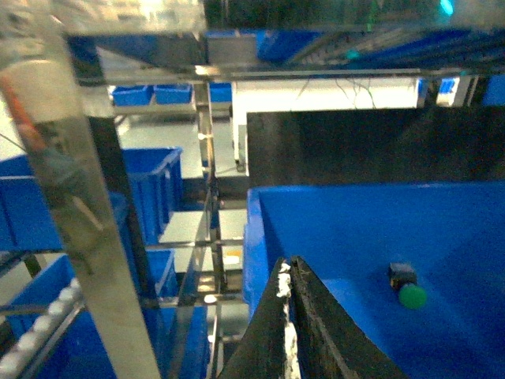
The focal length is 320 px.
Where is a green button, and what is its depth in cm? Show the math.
Position in the image: (413, 296)
Edge pixels: (412, 284), (412, 309)
Apparent span = 309 − 284 = 25 px
Actual span ≈ 3.5 cm
Distance from the camera = focal length × actual span ÷ apparent span = 320 × 3.5 ÷ 25 = 44.8 cm
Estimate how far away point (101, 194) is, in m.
0.18
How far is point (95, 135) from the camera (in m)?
0.17
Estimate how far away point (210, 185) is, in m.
0.97
